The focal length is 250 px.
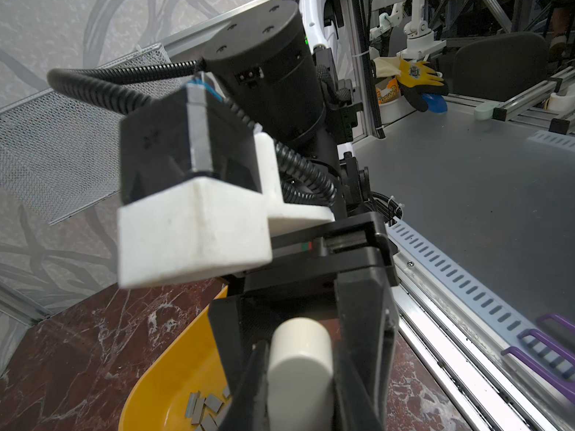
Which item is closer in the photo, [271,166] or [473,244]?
[271,166]

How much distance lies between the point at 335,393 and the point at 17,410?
0.676 metres

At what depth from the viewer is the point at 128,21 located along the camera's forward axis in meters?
0.500

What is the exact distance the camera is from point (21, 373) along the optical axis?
1.743ft

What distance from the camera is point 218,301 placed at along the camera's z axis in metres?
0.133

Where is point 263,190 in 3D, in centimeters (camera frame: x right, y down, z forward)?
(-0.7, -0.7, 7.6)

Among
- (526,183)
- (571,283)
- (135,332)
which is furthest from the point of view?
(135,332)

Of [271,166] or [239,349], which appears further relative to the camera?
[239,349]

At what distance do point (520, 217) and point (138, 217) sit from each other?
1.681ft

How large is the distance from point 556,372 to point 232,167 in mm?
375

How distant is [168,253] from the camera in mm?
59

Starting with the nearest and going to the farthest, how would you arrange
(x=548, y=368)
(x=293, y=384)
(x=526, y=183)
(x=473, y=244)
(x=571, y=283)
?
1. (x=293, y=384)
2. (x=548, y=368)
3. (x=571, y=283)
4. (x=473, y=244)
5. (x=526, y=183)

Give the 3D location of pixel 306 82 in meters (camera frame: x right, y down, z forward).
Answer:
(0.012, -0.070, 0.138)

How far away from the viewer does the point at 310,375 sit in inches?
3.02

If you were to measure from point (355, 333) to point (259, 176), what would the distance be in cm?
7.3

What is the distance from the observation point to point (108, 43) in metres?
0.506

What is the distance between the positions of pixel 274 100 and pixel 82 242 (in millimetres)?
733

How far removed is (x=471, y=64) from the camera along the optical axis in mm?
1101

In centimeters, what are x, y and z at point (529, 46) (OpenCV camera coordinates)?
(100.8, -65.6, 95.4)

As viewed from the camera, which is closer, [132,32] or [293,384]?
[293,384]

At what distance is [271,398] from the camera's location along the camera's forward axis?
7.8cm

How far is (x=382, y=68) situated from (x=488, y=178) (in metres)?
0.405

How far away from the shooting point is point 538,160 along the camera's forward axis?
0.437 meters
